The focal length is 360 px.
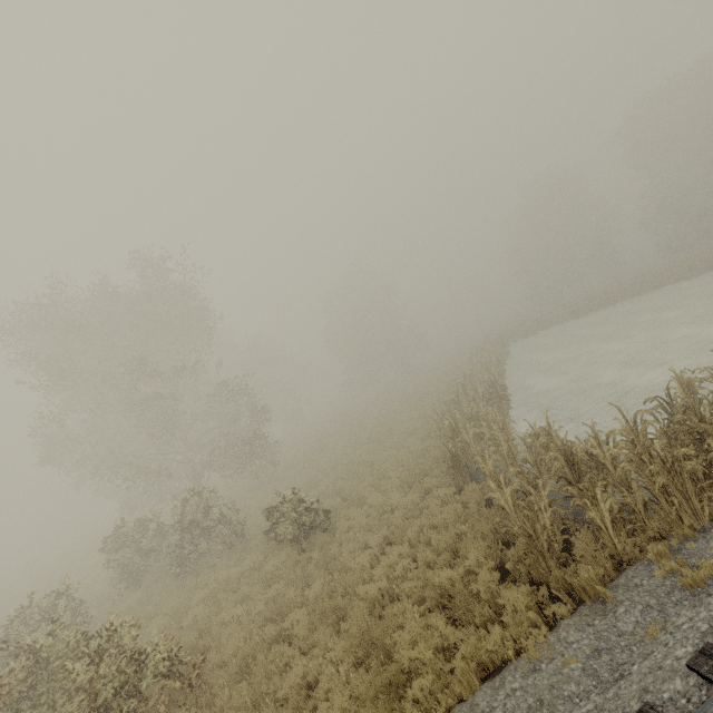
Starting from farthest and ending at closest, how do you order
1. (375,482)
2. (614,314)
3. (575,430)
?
1. (614,314)
2. (375,482)
3. (575,430)

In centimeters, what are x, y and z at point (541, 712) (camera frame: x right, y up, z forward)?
(221, -424, 424)

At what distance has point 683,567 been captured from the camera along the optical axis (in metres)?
5.21

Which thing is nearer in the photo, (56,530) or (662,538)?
(662,538)

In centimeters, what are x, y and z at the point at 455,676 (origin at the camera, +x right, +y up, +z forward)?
(146, -473, 526)

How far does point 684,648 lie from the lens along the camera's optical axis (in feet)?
13.4

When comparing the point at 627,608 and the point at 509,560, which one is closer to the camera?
the point at 627,608

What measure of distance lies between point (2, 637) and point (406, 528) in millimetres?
12224

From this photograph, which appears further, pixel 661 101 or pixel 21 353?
pixel 661 101

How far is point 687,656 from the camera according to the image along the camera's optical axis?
4.01m

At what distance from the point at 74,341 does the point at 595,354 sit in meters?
30.0

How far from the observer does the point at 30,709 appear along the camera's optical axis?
725cm

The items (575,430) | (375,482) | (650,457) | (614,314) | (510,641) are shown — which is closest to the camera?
(510,641)

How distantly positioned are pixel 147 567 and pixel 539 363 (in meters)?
25.6

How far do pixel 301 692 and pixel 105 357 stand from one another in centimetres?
2007

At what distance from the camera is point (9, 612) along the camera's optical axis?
20.9 meters

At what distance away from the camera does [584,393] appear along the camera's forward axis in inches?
617

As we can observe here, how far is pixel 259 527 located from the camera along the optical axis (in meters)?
15.6

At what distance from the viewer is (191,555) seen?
14219mm

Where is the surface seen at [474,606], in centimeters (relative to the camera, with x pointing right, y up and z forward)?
(210, -446, 636)
